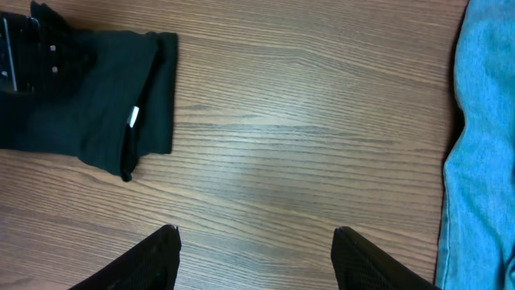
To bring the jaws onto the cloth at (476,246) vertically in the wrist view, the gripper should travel 0.19 m down.
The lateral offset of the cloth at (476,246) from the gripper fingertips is 0.29 m to the right.
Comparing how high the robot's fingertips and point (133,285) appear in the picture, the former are higher.
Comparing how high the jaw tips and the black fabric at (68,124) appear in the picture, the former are lower.
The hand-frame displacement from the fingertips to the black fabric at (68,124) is 0.26 m to the left, 0.05 m down and 0.26 m forward.
